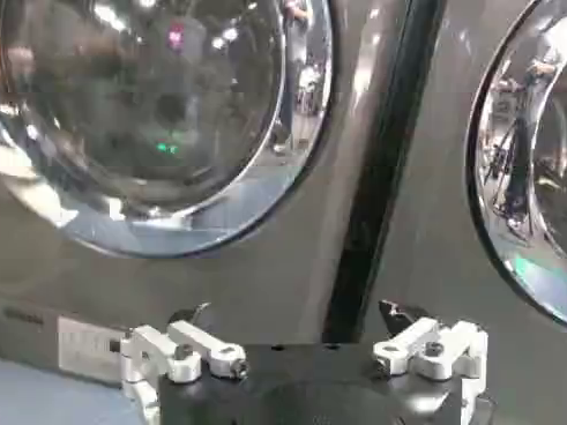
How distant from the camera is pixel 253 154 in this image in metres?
0.57

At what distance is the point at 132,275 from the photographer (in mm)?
650

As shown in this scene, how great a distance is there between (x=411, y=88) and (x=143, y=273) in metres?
0.53

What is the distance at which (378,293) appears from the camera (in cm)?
64.7

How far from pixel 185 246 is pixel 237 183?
127 mm

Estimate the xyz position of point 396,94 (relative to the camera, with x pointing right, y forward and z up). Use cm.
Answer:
(17.9, 61.0, 18.7)

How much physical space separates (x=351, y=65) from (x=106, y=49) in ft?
1.22

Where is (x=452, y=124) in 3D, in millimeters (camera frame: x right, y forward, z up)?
(252, 575, 132)

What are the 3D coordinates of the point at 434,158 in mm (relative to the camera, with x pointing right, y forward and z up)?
(231, 587, 82)

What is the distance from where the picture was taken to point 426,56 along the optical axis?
574 mm

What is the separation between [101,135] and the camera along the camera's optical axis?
61.1 centimetres

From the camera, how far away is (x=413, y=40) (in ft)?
1.92

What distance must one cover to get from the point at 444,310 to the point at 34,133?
718 millimetres

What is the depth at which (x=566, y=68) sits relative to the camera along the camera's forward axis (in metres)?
0.53

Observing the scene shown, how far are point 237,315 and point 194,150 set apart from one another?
0.30m

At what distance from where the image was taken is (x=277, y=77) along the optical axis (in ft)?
1.77

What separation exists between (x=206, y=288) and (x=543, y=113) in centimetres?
58.5

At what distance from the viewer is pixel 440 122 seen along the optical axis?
578mm
